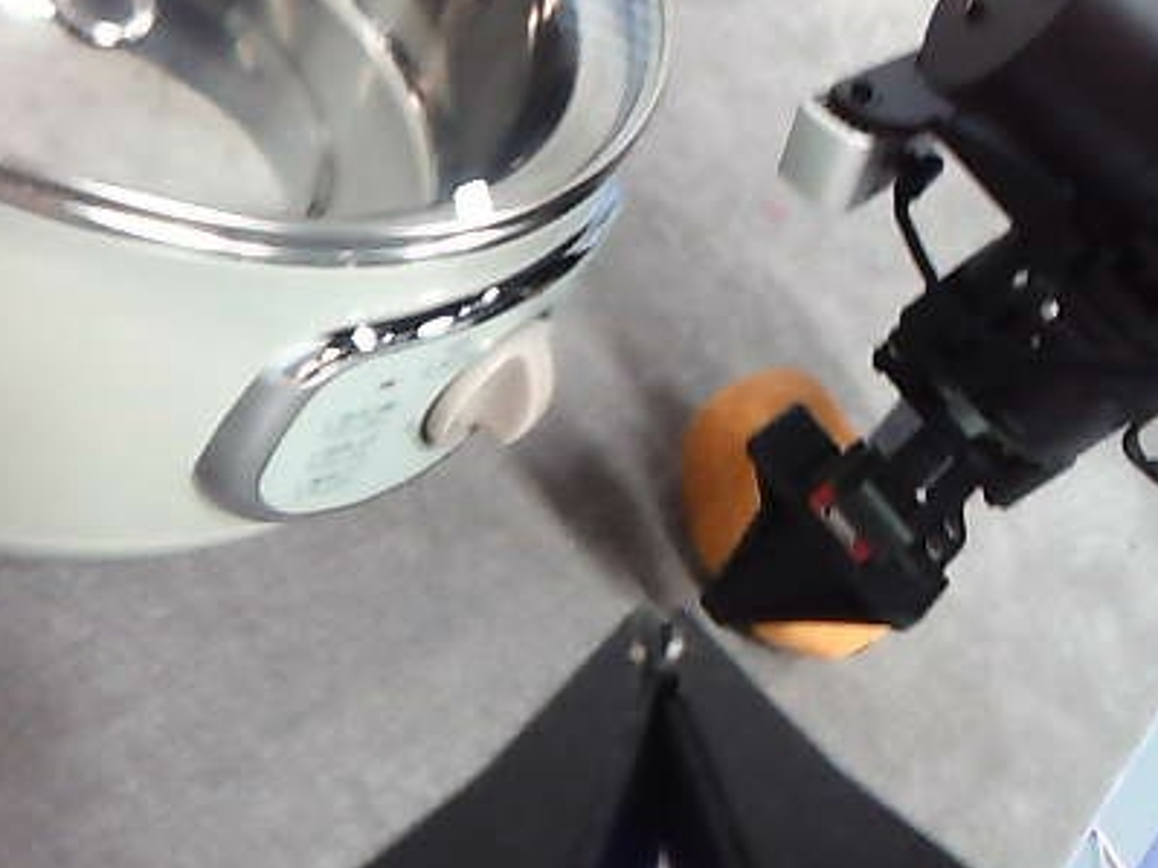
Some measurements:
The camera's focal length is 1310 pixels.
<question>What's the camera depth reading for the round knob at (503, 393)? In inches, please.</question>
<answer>12.2 inches</answer>
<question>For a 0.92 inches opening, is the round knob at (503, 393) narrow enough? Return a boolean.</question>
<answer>false</answer>
